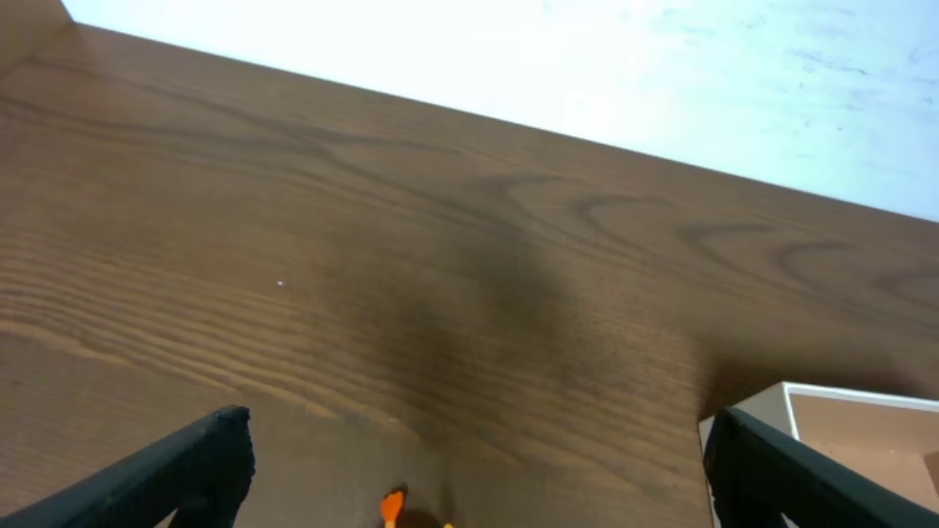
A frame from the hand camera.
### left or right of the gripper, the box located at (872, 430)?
right

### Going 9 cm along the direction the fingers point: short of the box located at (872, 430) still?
Yes.

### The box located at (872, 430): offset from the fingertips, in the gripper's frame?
Right 28.2 cm, down 18.0 cm and forward 17.8 cm.

